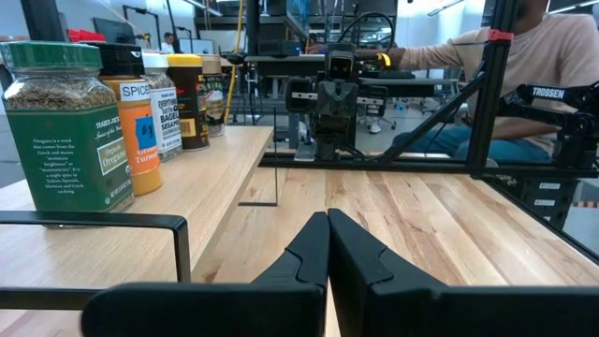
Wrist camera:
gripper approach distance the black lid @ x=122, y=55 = 12.3 centimetres
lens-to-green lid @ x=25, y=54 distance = 15.4 centimetres
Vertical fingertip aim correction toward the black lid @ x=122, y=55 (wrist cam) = Up
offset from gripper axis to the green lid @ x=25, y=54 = 15.1 centimetres left / 5.9 centimetres up
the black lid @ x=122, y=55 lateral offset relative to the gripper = 13.4 centimetres left
